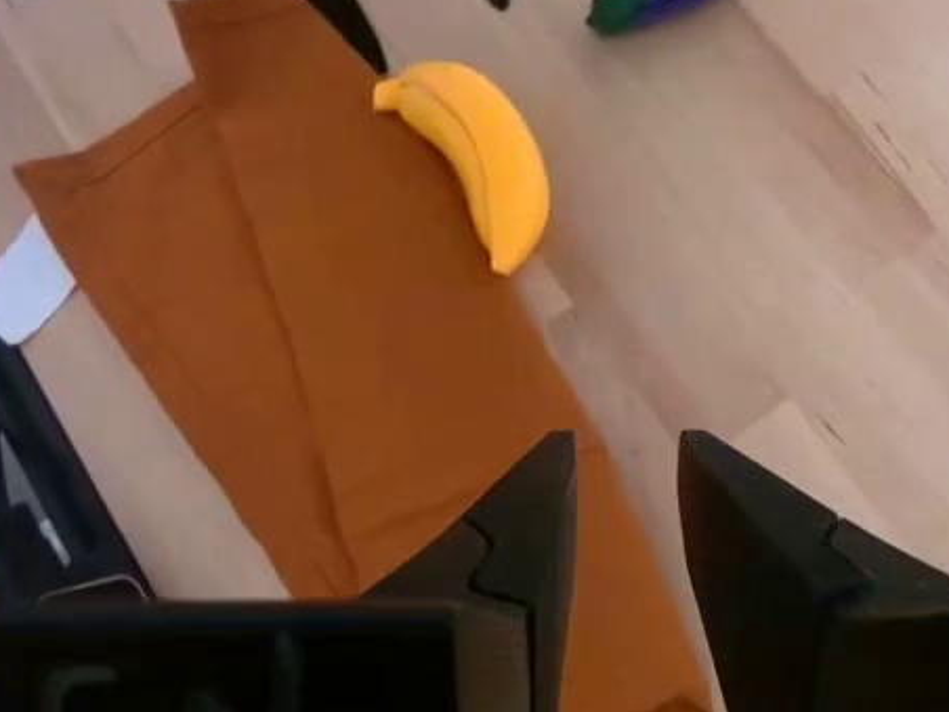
From the camera's perspective, should a hand pushing the banana sideways toward the gripper start on its left or right side?
=> left
If the gripper shifted slightly left, as seen from its camera, would its distance to the banana become smaller or larger?
=> smaller
